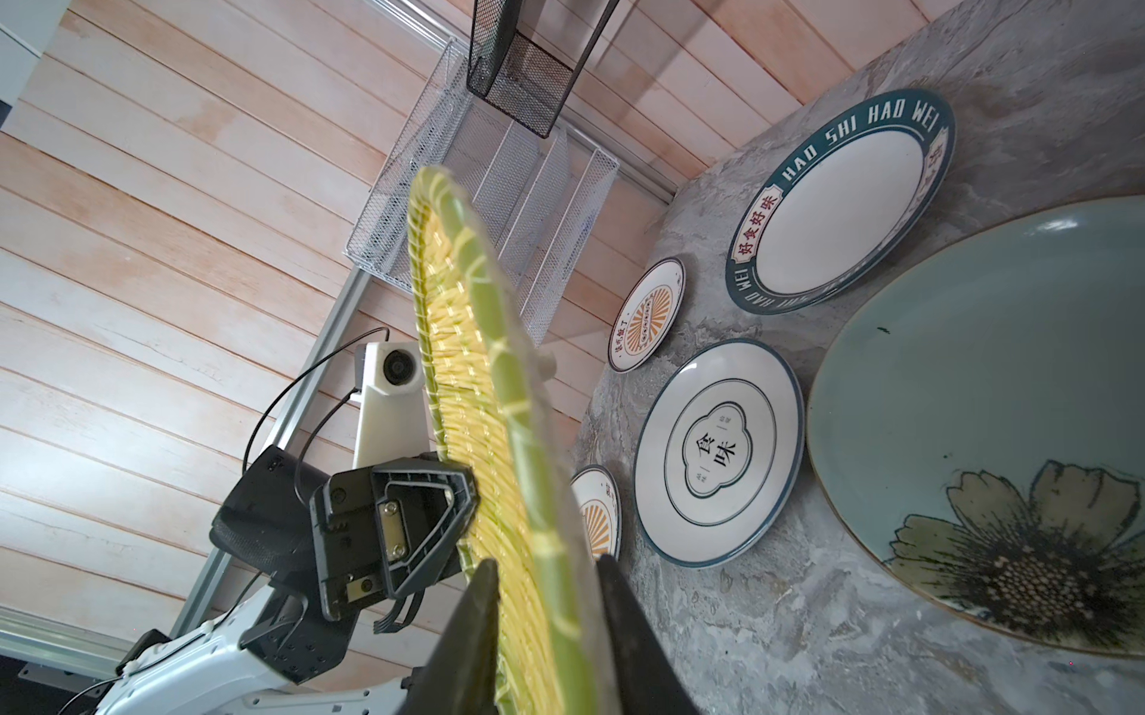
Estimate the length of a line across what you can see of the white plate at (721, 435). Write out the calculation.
True span ≈ 19.3 cm
Edges: (681, 564), (755, 342)
Span in pixels = √((755 − 681)² + (564 − 342)²) = 234 px
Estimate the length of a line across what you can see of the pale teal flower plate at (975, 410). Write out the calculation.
True span ≈ 19.4 cm
Edges: (976, 236), (976, 620)
Span in pixels = 620 − 236 = 384 px
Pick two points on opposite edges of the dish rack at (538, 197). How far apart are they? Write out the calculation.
True span ≈ 30.5 cm
Edges: (393, 148), (586, 241)
Span in pixels = √((586 − 393)² + (241 − 148)²) = 214 px
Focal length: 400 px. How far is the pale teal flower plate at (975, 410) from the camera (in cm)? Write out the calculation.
Depth = focal length × true span / span in pixels = 400 × 19.4 / 384 = 20.2 cm
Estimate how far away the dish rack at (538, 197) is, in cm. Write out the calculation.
Depth = focal length × true span / span in pixels = 400 × 30.5 / 214 = 57.0 cm
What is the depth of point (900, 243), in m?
0.299
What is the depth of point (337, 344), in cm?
63.8
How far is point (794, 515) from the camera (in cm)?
28.7
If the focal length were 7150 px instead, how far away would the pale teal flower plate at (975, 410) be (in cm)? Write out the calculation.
Depth = focal length × true span / span in pixels = 7150 × 19.4 / 384 = 361.2 cm
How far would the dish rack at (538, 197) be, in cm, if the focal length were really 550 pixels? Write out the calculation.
Depth = focal length × true span / span in pixels = 550 × 30.5 / 214 = 78.4 cm
